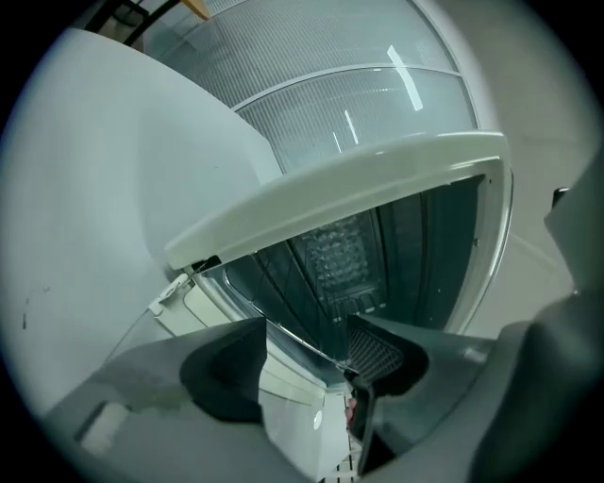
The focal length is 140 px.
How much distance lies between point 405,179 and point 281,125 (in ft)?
2.892

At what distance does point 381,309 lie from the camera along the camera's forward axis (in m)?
0.314

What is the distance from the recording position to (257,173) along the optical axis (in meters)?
0.366

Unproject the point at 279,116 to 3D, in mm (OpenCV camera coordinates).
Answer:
(-139, -707, 623)

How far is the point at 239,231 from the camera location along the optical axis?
0.212 feet

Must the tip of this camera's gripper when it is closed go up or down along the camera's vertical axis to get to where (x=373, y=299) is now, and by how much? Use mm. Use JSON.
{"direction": "down", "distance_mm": 95}

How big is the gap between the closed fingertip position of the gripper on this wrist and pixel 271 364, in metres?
0.086

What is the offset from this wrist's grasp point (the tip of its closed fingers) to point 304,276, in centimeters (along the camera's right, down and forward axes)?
(-0.9, 2.0, 20.5)

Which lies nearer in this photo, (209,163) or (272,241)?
(272,241)

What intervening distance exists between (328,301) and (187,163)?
432 millimetres

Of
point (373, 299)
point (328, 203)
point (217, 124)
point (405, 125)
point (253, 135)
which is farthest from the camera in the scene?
point (405, 125)

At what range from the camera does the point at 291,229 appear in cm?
6.6

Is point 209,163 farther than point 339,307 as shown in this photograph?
No

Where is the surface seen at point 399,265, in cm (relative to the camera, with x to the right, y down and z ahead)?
(20.7, 4.6, 27.6)

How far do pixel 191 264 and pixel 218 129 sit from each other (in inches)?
11.76

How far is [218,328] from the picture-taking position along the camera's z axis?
2.45 inches

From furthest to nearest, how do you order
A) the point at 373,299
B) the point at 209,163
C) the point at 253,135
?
the point at 253,135, the point at 373,299, the point at 209,163

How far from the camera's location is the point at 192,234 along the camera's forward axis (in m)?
0.065

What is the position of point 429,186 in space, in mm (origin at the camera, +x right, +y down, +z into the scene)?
(62, -29, 54)

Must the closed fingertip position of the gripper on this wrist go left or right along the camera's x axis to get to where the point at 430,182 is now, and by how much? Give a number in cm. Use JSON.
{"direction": "right", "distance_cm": 5.3}

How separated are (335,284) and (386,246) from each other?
178mm

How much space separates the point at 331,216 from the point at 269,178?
48.2 centimetres

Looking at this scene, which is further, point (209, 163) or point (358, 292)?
point (358, 292)

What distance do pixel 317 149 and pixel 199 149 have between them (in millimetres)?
705

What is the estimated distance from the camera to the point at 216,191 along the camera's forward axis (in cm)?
17.9

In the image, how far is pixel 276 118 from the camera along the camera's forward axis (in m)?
0.628

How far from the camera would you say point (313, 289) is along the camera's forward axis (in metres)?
0.342
